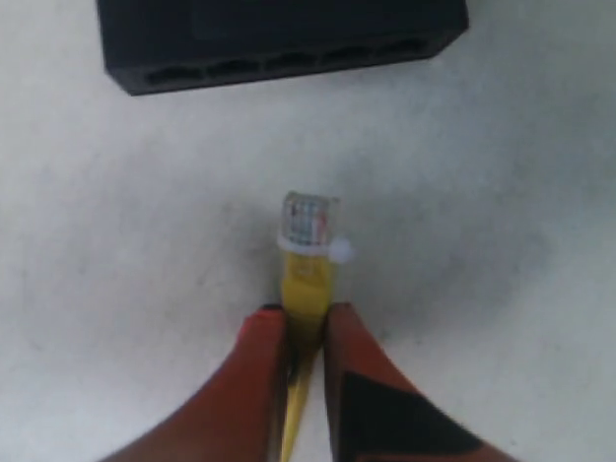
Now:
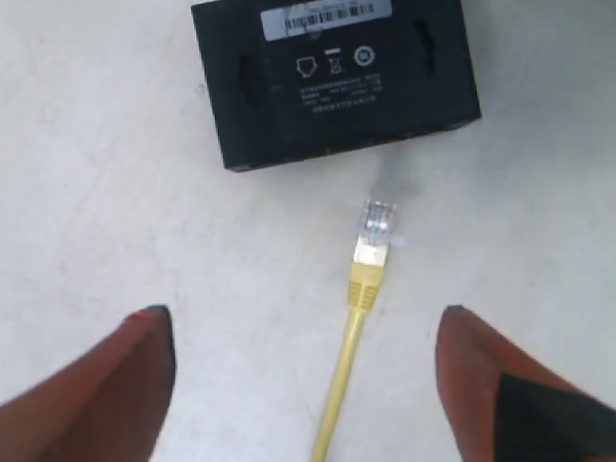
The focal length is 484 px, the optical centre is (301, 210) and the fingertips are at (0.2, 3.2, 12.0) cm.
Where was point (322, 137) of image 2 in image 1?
[253, 35]
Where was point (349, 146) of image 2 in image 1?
[291, 59]
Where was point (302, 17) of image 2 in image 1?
out of view
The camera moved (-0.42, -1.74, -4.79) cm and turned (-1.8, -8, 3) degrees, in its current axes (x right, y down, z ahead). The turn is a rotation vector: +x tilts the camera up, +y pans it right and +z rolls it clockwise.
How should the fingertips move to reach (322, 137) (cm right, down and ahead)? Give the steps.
In image 1: (253, 35)
Lens distortion: small
With the camera's turn undone = (253, 35) rotated by (1.8, 8, -3) degrees = (311, 20)
Shift in y = 20 - 137 = -117 px
Pixels from centre = 20 - 210 = -190 px
Depth = (focal length * move down - pixels from centre * move ahead) / shift = (484 * (-1.74) - (-190) * (-4.79)) / (-117) = (-842.16 - 910.1) / (-117) = -1752.26 / (-117) = 15.0 cm
Right of the camera = (x - centre x) * depth / focal length = (322 - 301) * 15.0 / 484 = 0.7 cm
Down from the camera = (y - centre y) * depth / focal length = (137 - 210) * 15.0 / 484 = -2.3 cm
Offset = (right, down, depth) - fingertips = (0.7, -2.3, 15.0) - (0.2, 3.2, 12.0) = (0.5, -5.5, 3.0) cm
Is that point where the fingertips would close? no
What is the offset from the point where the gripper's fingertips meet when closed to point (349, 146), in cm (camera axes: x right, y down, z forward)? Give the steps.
In image 1: (291, 59)
Lens distortion: small
With the camera's turn undone = (291, 59) rotated by (1.8, 8, -3) degrees = (351, 40)
Shift in y = 40 - 146 = -106 px
Pixels from centre = 40 - 210 = -170 px
Depth = (focal length * move down - pixels from centre * move ahead) / shift = (484 * (-1.74) - (-170) * (-4.79)) / (-106) = (-842.16 - 814.3) / (-106) = -1656.46 / (-106) = 15.6 cm
Right of the camera = (x - centre x) * depth / focal length = (349 - 301) * 15.6 / 484 = 1.5 cm
Down from the camera = (y - centre y) * depth / focal length = (146 - 210) * 15.6 / 484 = -2.1 cm
Offset = (right, down, depth) - fingertips = (1.5, -2.1, 15.6) - (0.2, 3.2, 12.0) = (1.3, -5.3, 3.6) cm
Is that point where the fingertips would close? no
